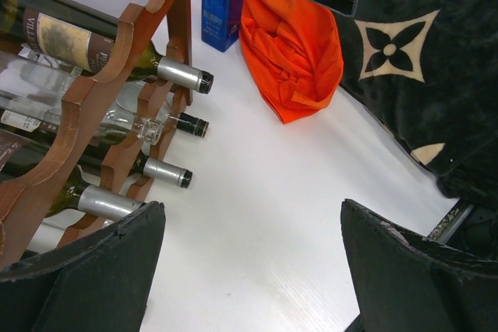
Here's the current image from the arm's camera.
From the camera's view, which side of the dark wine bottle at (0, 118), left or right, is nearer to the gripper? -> right
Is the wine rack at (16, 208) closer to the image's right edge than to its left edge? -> no
